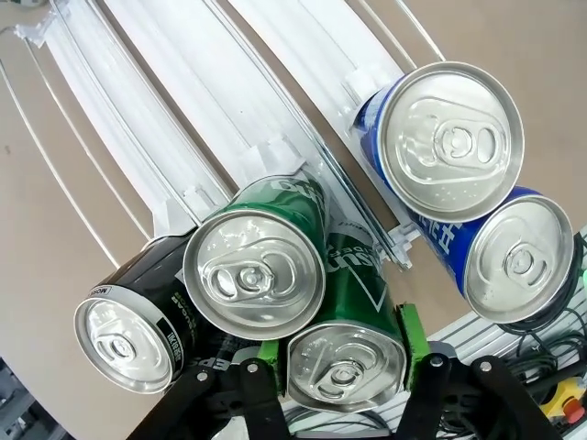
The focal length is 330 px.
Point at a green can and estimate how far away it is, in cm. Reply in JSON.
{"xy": [255, 272], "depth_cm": 11.2}
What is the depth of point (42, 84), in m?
0.24
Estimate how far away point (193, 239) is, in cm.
11.3
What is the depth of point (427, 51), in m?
0.20
